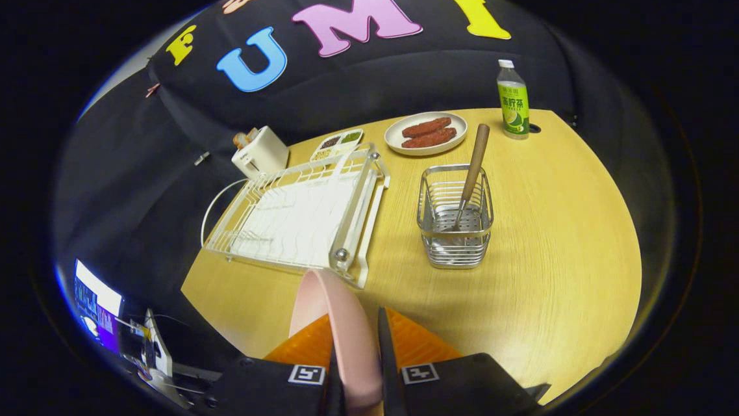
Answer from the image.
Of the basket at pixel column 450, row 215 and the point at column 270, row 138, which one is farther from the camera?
the point at column 270, row 138
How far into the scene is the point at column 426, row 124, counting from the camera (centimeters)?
48.5 centimeters
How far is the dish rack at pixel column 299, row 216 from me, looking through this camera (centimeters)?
45.1 centimeters
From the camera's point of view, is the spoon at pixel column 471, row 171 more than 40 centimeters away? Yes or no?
no
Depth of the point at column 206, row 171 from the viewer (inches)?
35.8 inches
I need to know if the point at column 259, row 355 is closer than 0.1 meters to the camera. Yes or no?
no
